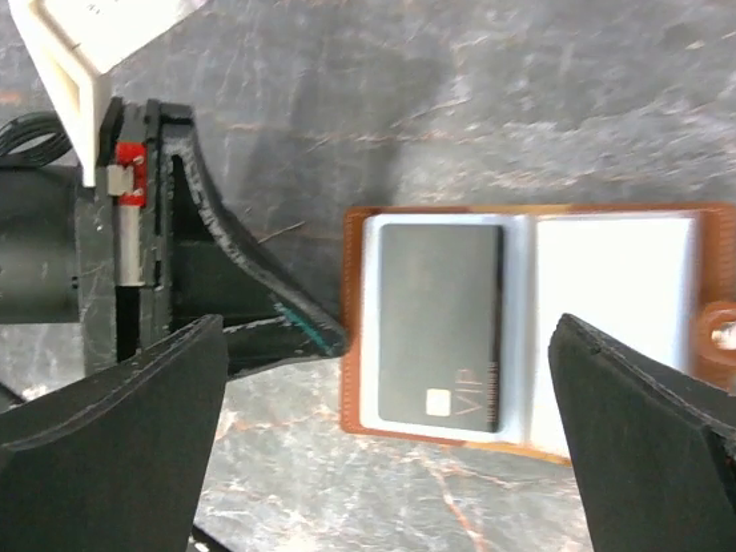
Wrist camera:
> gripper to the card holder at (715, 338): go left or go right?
right
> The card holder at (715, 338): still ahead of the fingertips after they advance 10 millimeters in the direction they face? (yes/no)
Yes.
